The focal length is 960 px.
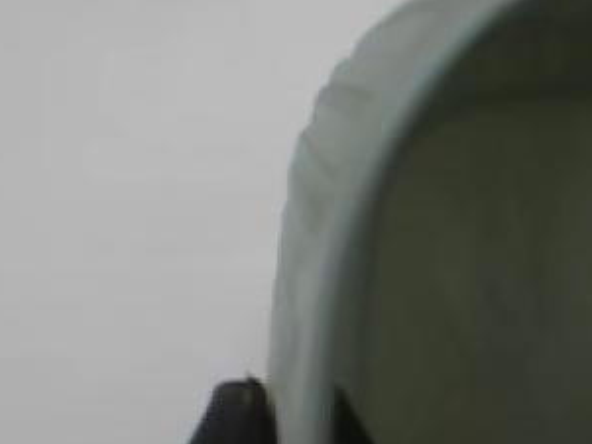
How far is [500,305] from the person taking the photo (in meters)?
0.19

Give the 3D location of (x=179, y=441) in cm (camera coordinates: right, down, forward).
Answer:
(-3.2, 6.0, 26.2)

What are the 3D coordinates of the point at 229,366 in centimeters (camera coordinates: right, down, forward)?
(-1.8, 3.9, 26.0)

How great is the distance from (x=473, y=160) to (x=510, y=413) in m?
0.05

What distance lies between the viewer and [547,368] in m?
0.19

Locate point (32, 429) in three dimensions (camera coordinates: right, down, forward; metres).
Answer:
(-0.074, 0.058, 0.271)

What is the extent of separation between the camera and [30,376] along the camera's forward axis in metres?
0.27

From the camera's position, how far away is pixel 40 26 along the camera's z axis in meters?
0.27

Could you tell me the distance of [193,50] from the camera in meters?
0.27

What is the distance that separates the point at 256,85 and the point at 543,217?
99 millimetres

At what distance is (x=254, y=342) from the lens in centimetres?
25.9

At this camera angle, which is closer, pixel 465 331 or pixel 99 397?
pixel 465 331

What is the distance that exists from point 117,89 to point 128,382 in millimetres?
82

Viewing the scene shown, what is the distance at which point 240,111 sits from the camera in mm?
261

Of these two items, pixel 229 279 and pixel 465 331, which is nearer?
pixel 465 331

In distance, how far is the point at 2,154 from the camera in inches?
10.86

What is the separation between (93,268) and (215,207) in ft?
0.13

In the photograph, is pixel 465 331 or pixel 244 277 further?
pixel 244 277

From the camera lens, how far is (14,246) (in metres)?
0.27

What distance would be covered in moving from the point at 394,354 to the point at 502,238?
3.1 cm

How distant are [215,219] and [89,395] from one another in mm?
61
